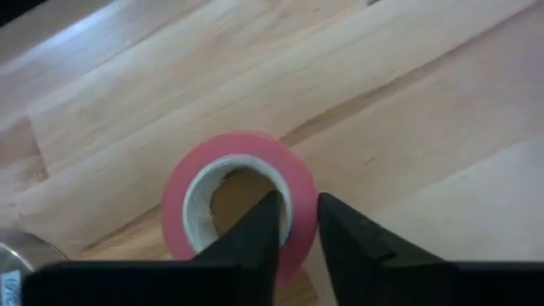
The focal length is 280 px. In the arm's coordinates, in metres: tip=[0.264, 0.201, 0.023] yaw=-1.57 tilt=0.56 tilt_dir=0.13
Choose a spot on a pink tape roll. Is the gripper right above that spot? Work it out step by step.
Pink tape roll: at (240, 195)
Going straight down, the gripper lands at: (299, 202)
Gap right in the picture ≈ -0.028 m
Gap up in the picture ≈ 0.004 m
Picture right, in the arm's axes = (cos(yaw), sin(yaw)) = (cos(-1.57), sin(-1.57)) = (0.001, -1.000)
Picture up, in the arm's axes = (-sin(yaw), cos(yaw)) = (1.000, 0.001)
Move = gap right · picture right + gap up · picture up = -0.028 · (0.001, -1.000) + 0.004 · (1.000, 0.001) = (0.004, 0.028) m
Target = tip + move = (0.264, 0.201) + (0.004, 0.028) = (0.268, 0.229) m
Length of the move = √(0.004² + 0.028²) = 0.028 m
Lined up (within 0.02 m)? 0.028 ≥ 0.02, so no
